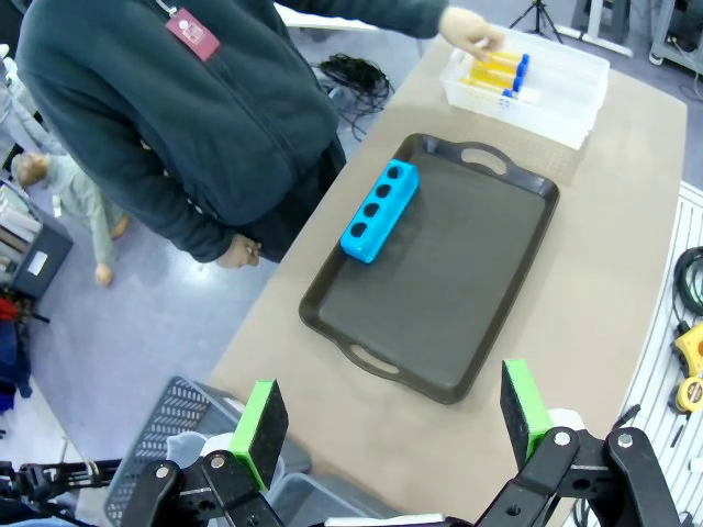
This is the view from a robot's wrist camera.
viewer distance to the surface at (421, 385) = 21 inches.
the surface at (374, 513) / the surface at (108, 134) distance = 24 inches.
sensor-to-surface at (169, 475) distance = 3 inches.
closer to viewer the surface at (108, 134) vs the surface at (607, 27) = The surface at (108, 134).
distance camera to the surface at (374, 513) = 17 inches.
